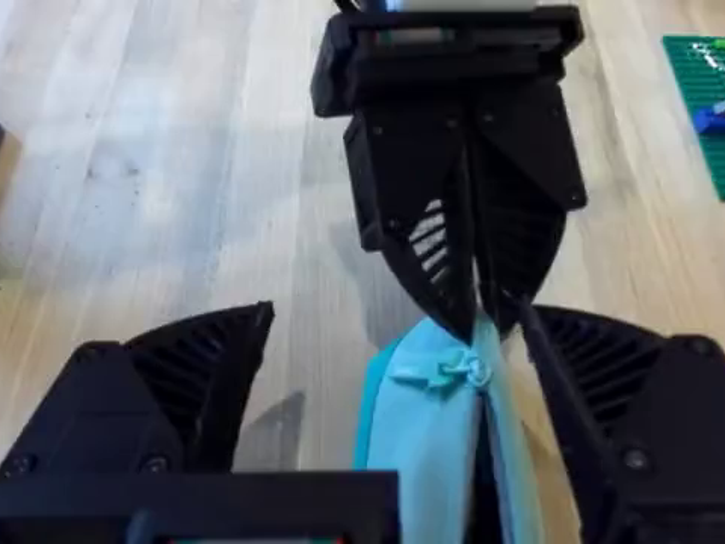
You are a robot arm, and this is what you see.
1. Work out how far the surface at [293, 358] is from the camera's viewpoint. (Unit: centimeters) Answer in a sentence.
The camera is separated from the surface at [293, 358] by 31 centimetres.
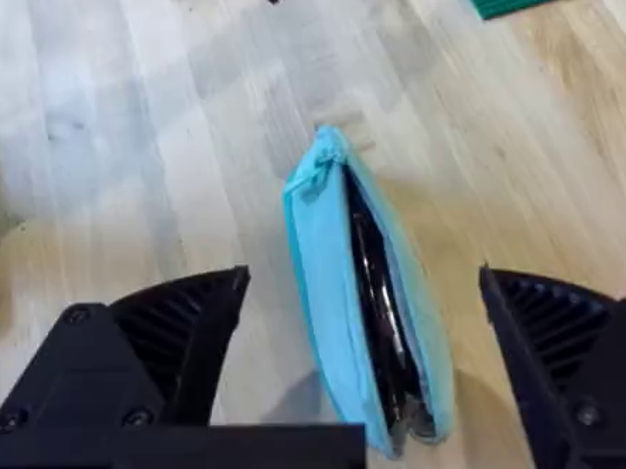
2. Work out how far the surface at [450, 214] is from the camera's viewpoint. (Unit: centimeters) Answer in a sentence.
The camera is separated from the surface at [450, 214] by 43 centimetres.
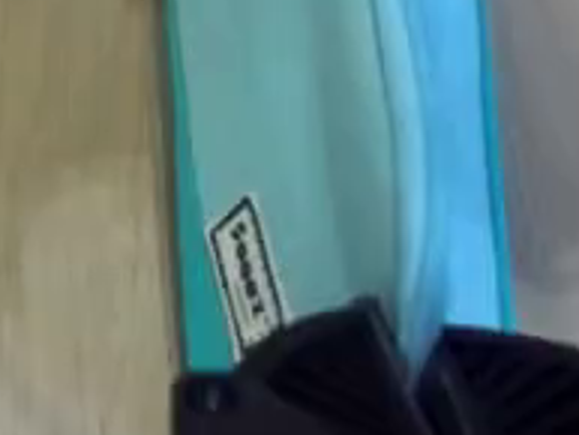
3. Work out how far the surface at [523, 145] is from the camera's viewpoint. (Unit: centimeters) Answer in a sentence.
The camera is separated from the surface at [523, 145] by 33 centimetres.
